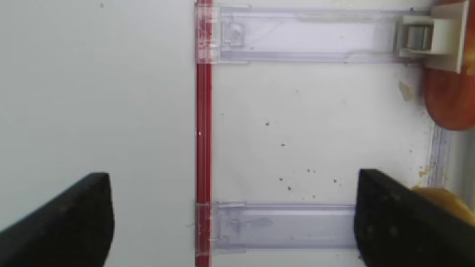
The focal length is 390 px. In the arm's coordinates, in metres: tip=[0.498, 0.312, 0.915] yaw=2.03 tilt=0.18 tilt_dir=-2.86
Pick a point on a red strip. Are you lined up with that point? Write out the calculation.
Red strip: at (204, 95)
Where the gripper would land: (224, 105)
Error right in the image ≈ -0.013 m
Error up in the image ≈ 0.007 m
Image right, in the arm's axes = (cos(yaw), sin(yaw)) = (cos(2.03), sin(2.03)) = (-0.443, 0.896)
Image up, in the arm's axes = (-sin(yaw), cos(yaw)) = (-0.896, -0.443)
Move = error right × image right + error up × image up = -0.013 × (-0.443, 0.896) + 0.007 × (-0.896, -0.443) = (-0.001, -0.015) m
New position = tip + move = (0.498, 0.312) + (-0.001, -0.015) = (0.497, 0.297) m
Distance to move = √((-0.001)² + (-0.015)²) = 0.015 m
Lined up (within 0.02 m)? 0.015 < 0.02, so yes
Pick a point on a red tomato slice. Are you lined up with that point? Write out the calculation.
Red tomato slice: at (458, 87)
Where the gripper would land: (224, 105)
Error right in the image ≈ 0.130 m
Error up in the image ≈ 0.019 m
Image right, in the arm's axes = (cos(yaw), sin(yaw)) = (cos(2.03), sin(2.03)) = (-0.443, 0.896)
Image up, in the arm's axes = (-sin(yaw), cos(yaw)) = (-0.896, -0.443)
Move = error right × image right + error up × image up = 0.130 × (-0.443, 0.896) + 0.019 × (-0.896, -0.443) = (-0.075, 0.108) m
New position = tip + move = (0.498, 0.312) + (-0.075, 0.108) = (0.423, 0.420) m
Distance to move = √((-0.075)² + 0.108²) = 0.131 m
Lined up (within 0.02 m)? 0.131 ≥ 0.02, so no
